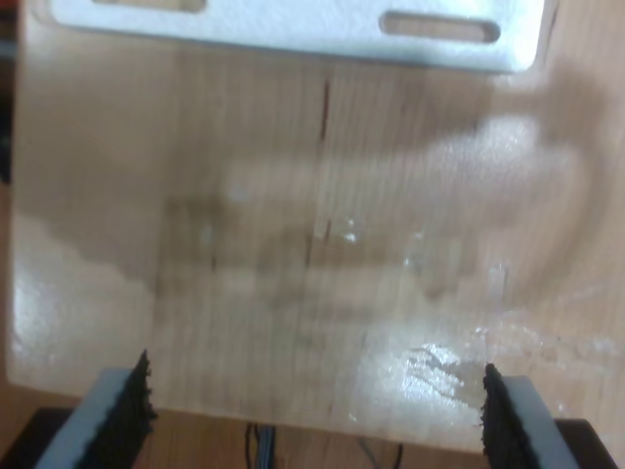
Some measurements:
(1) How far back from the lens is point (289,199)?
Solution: 16.9cm
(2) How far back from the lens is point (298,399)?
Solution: 18.5cm
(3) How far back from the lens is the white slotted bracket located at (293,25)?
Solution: 15.3cm
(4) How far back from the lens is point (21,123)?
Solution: 16.5cm
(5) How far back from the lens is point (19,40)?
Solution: 16.0cm
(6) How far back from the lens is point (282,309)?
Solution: 17.8cm
